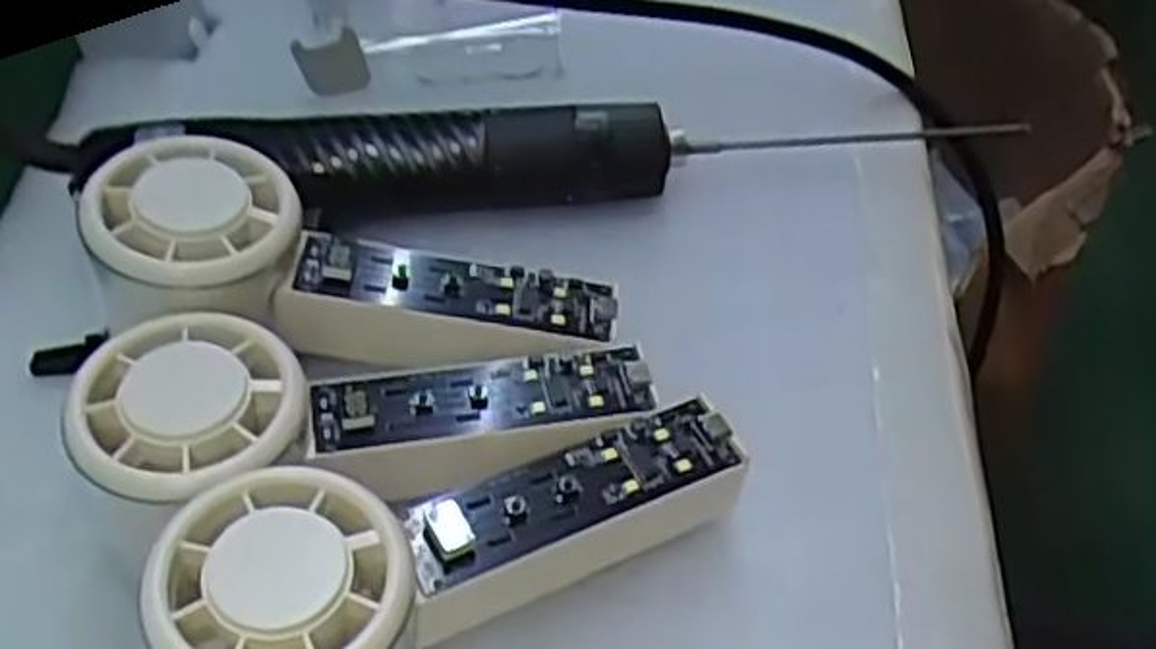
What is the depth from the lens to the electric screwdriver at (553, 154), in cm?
39.4
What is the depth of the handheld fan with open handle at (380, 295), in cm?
33.1
